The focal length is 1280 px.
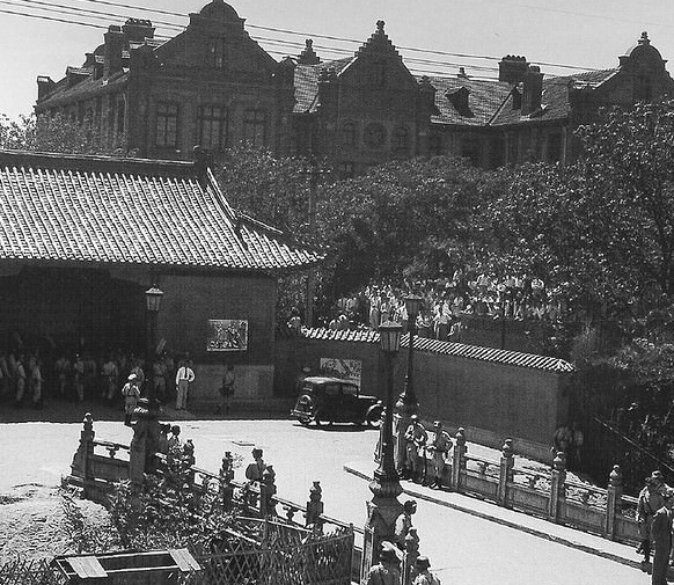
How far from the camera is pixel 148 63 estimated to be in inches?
2305

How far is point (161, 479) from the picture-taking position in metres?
23.5

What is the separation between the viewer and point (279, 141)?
61.4 m

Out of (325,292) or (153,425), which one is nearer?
(153,425)

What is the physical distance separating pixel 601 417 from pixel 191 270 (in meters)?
12.1

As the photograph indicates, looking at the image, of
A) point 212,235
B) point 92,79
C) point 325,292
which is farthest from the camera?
point 92,79

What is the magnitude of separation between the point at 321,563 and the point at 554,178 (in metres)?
21.6

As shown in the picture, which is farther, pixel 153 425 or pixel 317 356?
pixel 317 356

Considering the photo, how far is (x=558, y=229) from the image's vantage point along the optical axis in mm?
35055

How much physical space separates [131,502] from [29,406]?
40.6ft

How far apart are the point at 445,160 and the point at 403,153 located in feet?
38.2

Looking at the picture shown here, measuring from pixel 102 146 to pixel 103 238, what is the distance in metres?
24.8

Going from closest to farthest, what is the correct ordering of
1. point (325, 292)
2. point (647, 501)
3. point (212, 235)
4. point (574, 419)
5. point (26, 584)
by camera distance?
point (26, 584) → point (647, 501) → point (574, 419) → point (212, 235) → point (325, 292)

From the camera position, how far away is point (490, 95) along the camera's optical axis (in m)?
73.4

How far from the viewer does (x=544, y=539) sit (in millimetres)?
23499

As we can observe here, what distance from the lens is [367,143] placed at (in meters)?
65.4

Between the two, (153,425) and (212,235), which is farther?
(212,235)

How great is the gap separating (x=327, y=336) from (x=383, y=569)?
23077mm

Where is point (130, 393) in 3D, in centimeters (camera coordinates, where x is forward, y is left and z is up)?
(3131, 509, -247)

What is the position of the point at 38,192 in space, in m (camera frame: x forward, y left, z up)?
(37.43, 8.75, 2.93)

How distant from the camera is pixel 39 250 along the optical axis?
113 feet

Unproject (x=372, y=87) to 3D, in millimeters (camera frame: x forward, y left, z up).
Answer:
(65715, -1746, 10300)

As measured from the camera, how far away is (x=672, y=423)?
32323 mm
